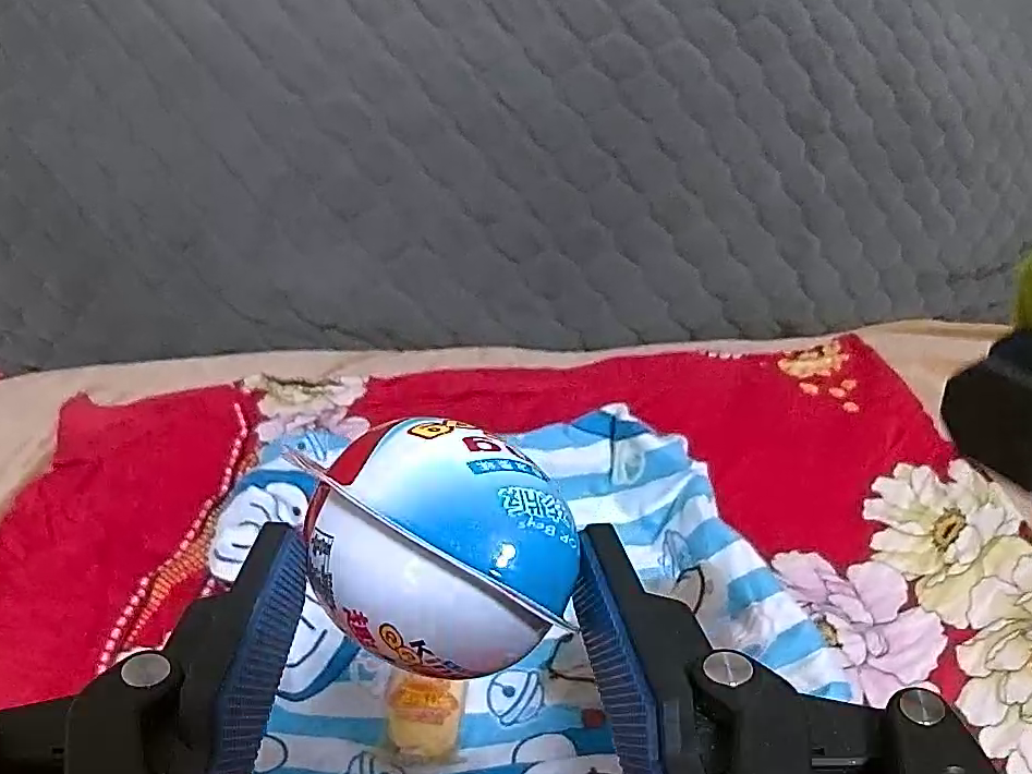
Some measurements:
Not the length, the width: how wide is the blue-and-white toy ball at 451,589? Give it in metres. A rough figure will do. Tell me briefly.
I'd say 0.05m.
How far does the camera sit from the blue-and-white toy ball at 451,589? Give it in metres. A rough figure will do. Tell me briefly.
0.10m from the camera.
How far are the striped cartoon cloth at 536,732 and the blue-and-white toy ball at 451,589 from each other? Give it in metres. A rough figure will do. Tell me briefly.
Best guess: 0.29m.
